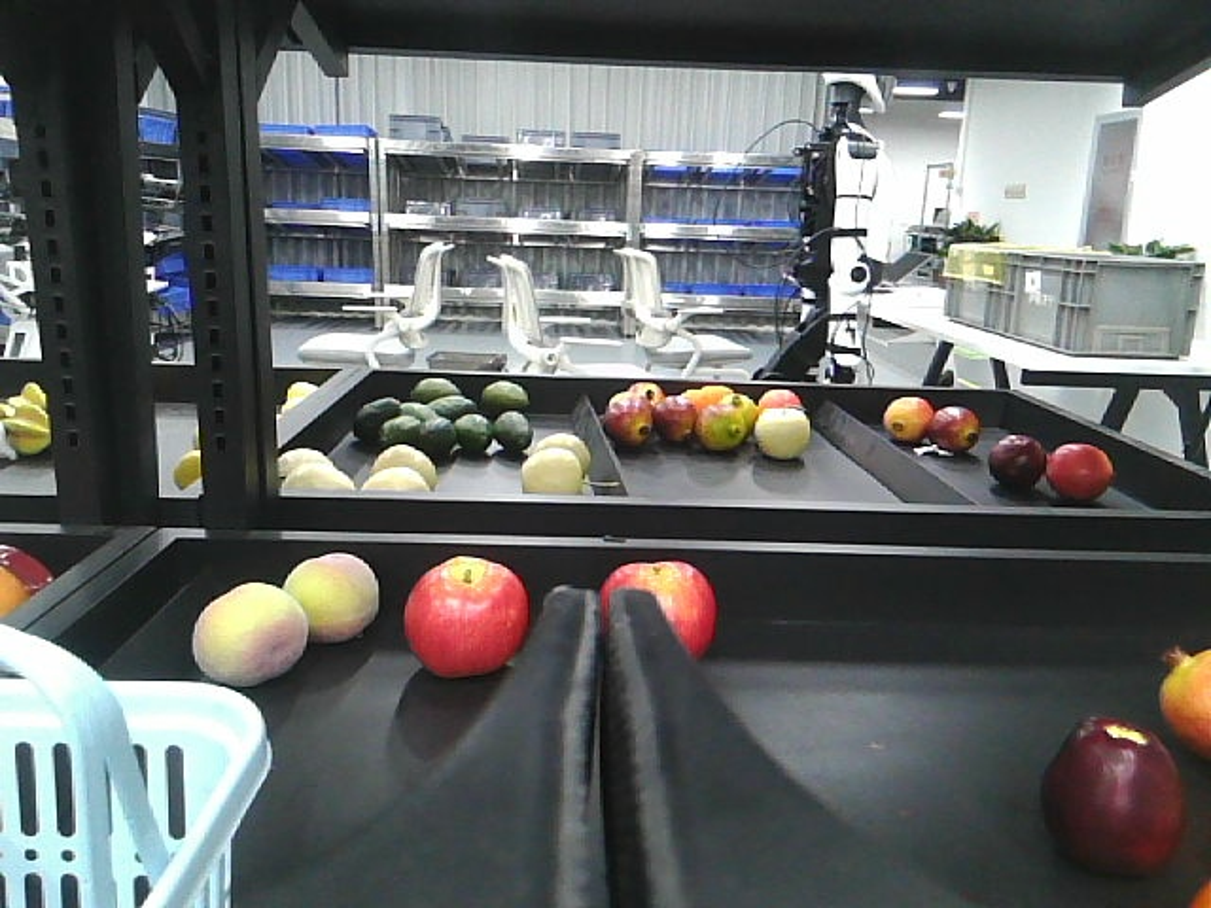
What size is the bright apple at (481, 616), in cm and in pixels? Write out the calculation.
True span: about 9.7 cm
Opposite edges: (403, 616), (528, 616)
Span in the image = 528 - 403 = 125 px
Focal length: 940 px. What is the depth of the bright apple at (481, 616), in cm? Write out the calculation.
Depth = focal length * true span / span in the image = 940 * 9.7 / 125 = 72.9 cm
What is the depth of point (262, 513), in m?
0.901
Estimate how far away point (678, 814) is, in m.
0.070
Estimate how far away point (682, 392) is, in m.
1.615
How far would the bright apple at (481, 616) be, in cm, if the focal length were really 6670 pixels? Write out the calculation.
Depth = focal length * true span / span in the image = 6670 * 9.7 / 125 = 517.6 cm
